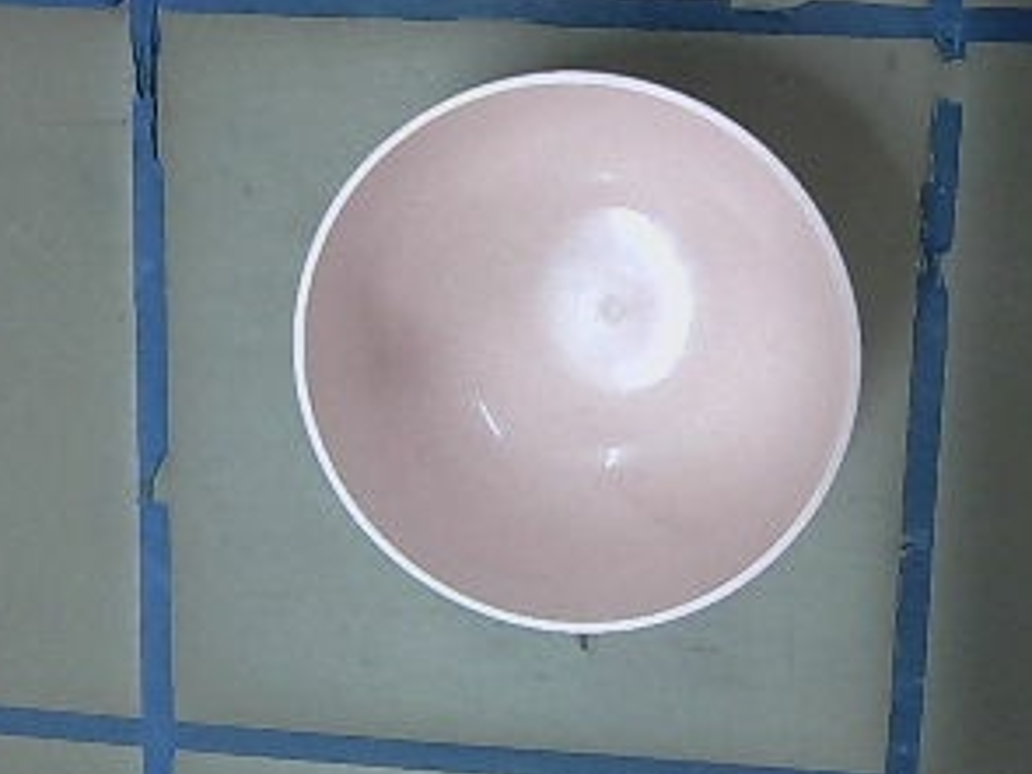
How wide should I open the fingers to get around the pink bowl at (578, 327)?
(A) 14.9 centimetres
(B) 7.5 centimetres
A

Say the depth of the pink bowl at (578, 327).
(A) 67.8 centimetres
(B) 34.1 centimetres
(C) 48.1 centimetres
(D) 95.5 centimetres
C

